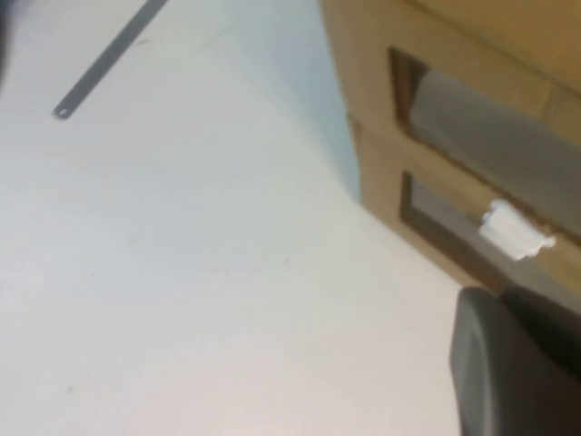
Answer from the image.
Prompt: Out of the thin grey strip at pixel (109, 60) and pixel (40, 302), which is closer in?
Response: pixel (40, 302)

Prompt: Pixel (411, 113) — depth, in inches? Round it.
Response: 13

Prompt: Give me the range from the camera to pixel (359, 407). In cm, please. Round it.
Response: 45

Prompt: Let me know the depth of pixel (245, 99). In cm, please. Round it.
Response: 62

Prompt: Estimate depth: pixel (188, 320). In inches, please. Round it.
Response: 21

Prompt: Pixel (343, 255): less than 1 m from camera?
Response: Yes

